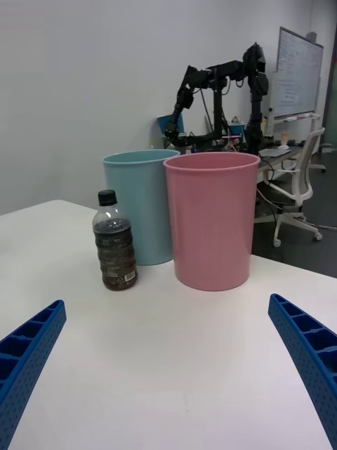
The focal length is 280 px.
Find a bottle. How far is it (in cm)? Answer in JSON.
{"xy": [115, 240], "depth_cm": 47.6}
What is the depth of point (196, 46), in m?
2.33
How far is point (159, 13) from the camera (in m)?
1.95
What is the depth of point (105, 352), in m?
0.39
